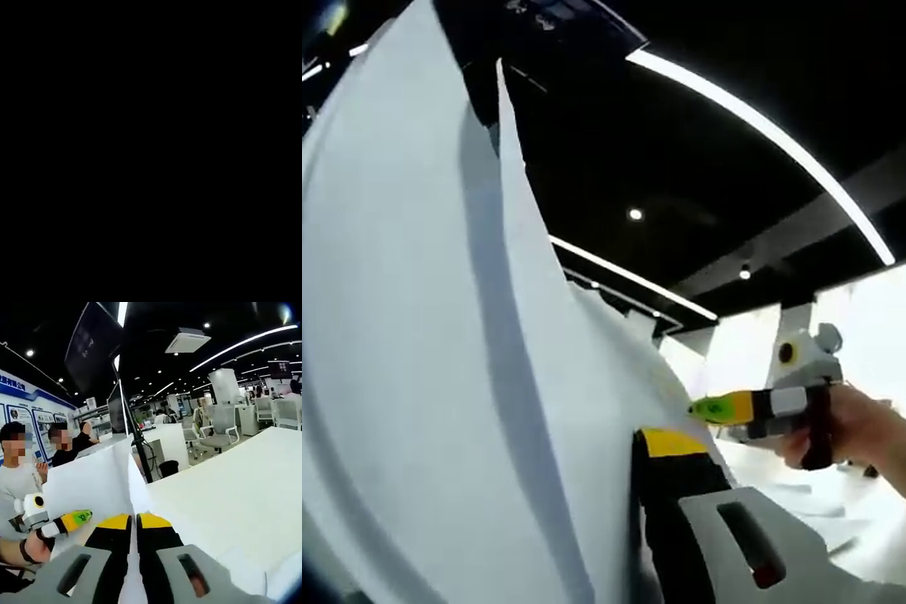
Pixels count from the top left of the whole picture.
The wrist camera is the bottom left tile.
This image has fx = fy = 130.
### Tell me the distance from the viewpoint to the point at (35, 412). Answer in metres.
1.739 metres

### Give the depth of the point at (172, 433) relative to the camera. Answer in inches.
74.3 inches

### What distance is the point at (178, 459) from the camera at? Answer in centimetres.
202.6 centimetres

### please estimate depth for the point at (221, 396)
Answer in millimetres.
5300 millimetres

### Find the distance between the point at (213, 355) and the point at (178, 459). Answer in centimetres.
412.4 centimetres

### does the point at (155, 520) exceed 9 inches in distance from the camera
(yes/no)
no

